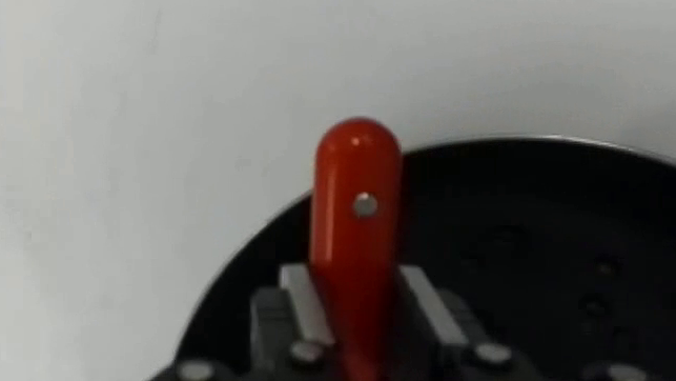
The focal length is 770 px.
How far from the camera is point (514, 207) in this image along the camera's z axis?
327 mm

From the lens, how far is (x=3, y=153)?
1.318 feet

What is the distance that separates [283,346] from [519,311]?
0.735ft

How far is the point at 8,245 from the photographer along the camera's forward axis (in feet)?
1.320

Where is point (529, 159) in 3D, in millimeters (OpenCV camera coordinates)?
(68, -11, 299)

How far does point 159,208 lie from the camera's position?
387 mm

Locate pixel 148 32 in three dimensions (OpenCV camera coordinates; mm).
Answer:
(-96, -81, 386)

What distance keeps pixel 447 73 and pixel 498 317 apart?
0.110 m

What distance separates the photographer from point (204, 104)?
0.382m

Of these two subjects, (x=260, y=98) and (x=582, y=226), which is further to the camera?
(x=260, y=98)

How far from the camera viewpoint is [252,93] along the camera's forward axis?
37.8 centimetres

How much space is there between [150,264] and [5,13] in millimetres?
157

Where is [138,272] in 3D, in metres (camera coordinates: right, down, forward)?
(-0.104, 0.042, 0.390)

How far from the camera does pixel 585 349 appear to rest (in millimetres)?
338

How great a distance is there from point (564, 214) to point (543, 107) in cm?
5.5

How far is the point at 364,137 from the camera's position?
15.8cm

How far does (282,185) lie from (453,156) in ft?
0.339

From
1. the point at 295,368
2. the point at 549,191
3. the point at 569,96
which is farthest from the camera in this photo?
the point at 569,96

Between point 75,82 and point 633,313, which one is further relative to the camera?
point 75,82

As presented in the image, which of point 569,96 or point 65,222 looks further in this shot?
point 65,222

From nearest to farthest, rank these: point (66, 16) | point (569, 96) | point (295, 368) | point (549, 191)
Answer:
point (295, 368)
point (549, 191)
point (569, 96)
point (66, 16)

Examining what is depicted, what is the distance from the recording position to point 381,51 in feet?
1.203

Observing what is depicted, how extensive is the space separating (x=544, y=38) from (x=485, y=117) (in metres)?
0.040
